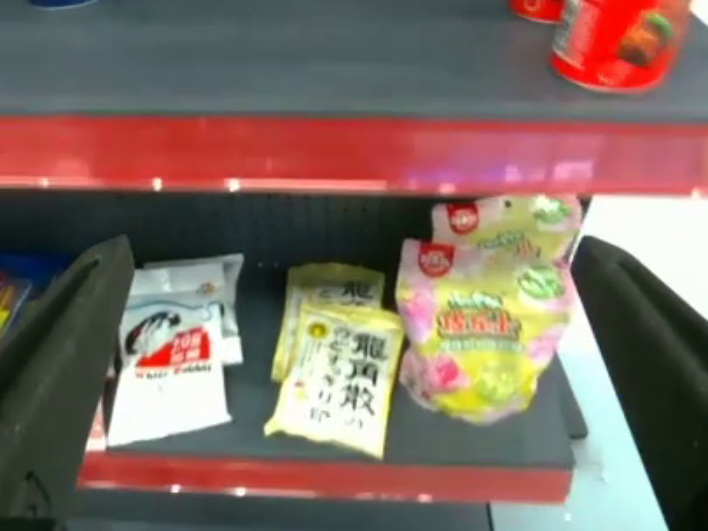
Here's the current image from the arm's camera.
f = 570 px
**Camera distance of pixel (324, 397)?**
Maybe 64.9 centimetres.

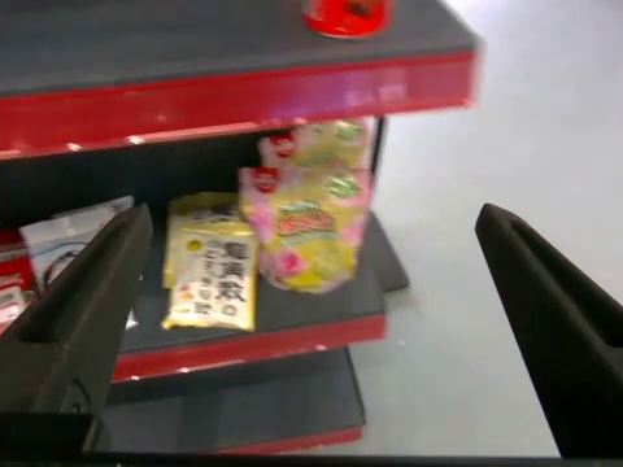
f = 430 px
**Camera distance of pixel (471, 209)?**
Maybe 143.4 centimetres.

